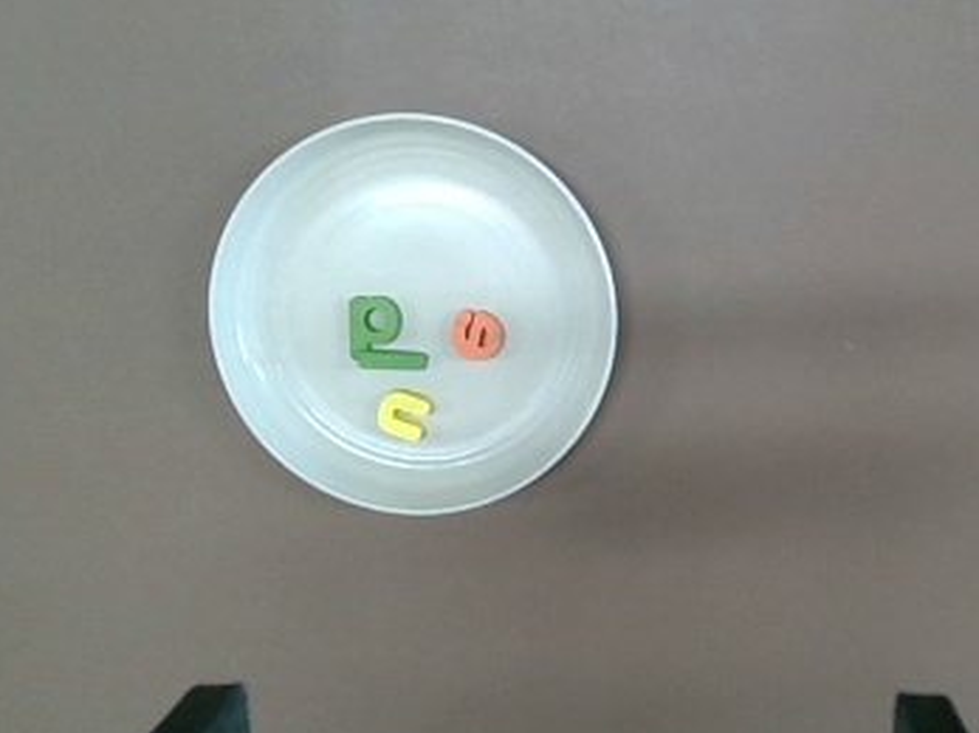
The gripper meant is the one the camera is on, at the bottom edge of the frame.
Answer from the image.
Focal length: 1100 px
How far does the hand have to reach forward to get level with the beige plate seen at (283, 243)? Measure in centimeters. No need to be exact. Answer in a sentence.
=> It's 39 cm.
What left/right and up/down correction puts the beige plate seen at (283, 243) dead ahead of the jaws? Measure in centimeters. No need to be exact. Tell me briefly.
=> About 17 cm to the left and 5 cm up.
